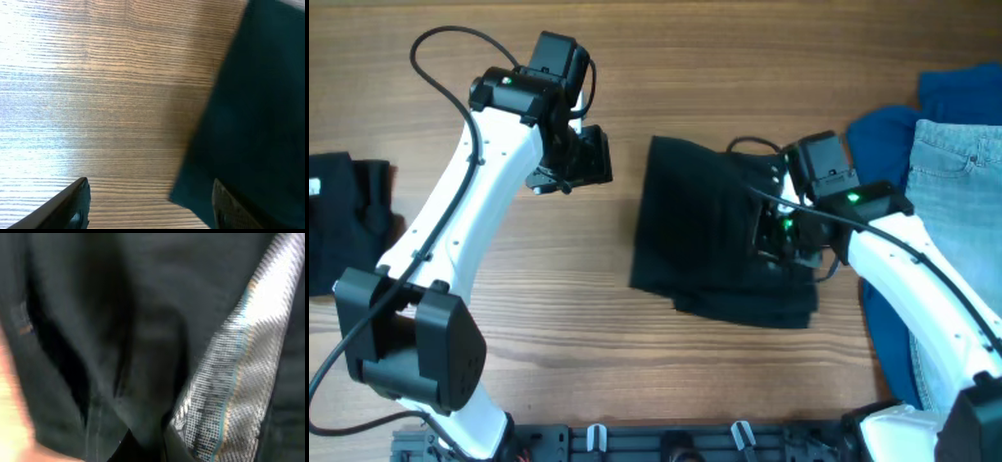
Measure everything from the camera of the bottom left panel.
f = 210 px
Which lies at the greater depth: the point at (58, 247) or the point at (298, 283)? point at (58, 247)
Which lies at the greater depth: the point at (240, 449) or the point at (303, 323)? point at (240, 449)
Which lies at the greater depth: the point at (65, 412) or the point at (260, 262)? point at (65, 412)
If you measured straight from the point at (240, 449) to the point at (288, 356) with a ruler, what would you get in m? 0.078
what is distance of the point at (288, 356) to the camera
Answer in m. 0.143
Checking: how far is the point at (303, 323) from the point at (298, 283) in m? 0.027
